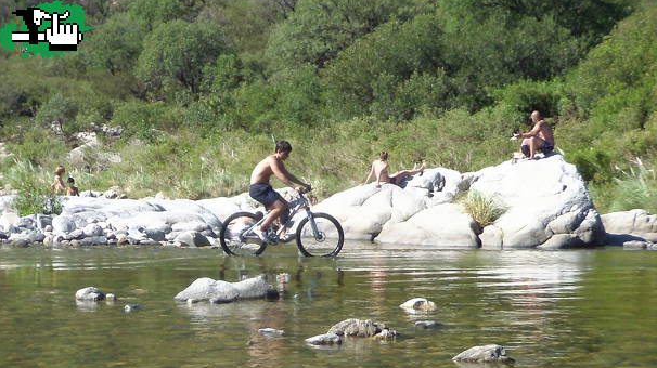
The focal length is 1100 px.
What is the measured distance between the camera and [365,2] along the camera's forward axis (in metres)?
63.8

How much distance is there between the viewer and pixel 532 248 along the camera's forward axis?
71.9ft

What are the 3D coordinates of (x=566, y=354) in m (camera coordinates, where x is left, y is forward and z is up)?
(-1.88, 8.70, -1.35)

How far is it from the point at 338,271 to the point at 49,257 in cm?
603

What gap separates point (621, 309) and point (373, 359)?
13.2ft

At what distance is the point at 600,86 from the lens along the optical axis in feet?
127

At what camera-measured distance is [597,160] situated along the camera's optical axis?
2930 centimetres

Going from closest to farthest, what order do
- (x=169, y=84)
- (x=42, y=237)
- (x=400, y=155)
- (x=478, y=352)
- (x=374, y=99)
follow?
(x=478, y=352), (x=42, y=237), (x=400, y=155), (x=374, y=99), (x=169, y=84)

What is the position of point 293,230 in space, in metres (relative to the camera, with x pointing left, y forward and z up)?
(0.82, 25.42, -1.07)

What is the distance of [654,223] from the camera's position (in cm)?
2331

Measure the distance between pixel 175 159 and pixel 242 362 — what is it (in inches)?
1372

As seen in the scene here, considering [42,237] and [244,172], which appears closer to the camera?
[42,237]

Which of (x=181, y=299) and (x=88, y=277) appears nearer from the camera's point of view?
(x=181, y=299)

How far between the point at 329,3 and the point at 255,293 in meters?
54.4

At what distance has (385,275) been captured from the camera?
15493 millimetres

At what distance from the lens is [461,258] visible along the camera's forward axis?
61.8 ft

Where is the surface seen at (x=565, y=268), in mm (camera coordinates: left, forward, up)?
(-3586, 16626, -1288)

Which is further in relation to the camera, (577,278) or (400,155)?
(400,155)

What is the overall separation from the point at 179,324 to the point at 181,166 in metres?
31.8

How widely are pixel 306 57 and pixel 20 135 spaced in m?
17.4

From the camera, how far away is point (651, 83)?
3594cm

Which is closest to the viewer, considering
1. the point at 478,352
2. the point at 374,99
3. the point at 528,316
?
the point at 478,352

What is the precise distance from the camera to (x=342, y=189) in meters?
33.1
